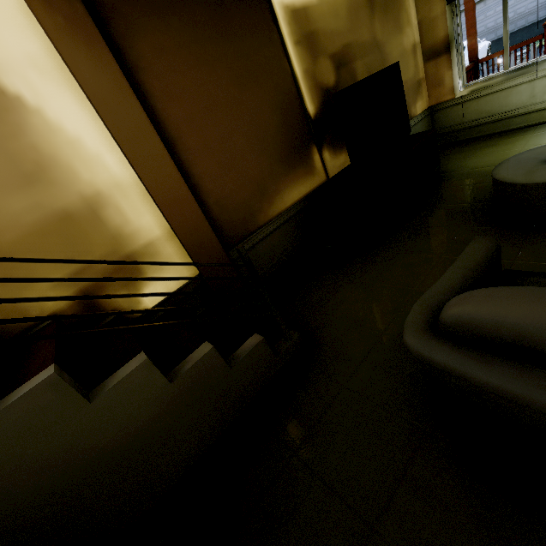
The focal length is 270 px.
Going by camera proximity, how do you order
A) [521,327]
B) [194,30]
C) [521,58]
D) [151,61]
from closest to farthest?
1. [521,327]
2. [151,61]
3. [194,30]
4. [521,58]

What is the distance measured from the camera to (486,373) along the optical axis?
76 cm

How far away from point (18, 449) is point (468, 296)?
1772 mm

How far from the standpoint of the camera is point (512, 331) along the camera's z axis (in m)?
0.74

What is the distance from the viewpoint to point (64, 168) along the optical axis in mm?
1864

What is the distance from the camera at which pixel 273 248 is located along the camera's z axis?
3.01 meters

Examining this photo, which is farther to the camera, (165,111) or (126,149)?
(165,111)

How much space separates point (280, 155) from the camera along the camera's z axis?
2939 millimetres

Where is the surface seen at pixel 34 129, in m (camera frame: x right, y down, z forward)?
(-1.52, -0.92, 1.75)

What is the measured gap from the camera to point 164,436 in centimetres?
148

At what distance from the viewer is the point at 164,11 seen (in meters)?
2.11

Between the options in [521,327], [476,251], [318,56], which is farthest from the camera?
[318,56]

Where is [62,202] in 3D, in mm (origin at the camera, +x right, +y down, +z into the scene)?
(-1441, -480, 1877)

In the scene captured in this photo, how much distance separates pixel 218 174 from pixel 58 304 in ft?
5.34

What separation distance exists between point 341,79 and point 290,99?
0.94 metres

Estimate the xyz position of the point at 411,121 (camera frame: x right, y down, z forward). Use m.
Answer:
(2.20, -2.41, 4.36)

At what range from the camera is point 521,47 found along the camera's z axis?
4839 mm

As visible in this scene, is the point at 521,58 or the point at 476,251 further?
the point at 521,58

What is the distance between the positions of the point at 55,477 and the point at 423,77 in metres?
6.26

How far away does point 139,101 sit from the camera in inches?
82.0

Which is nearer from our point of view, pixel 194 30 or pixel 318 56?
pixel 194 30

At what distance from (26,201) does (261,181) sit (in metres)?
1.88

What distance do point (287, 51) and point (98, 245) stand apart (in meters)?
2.65
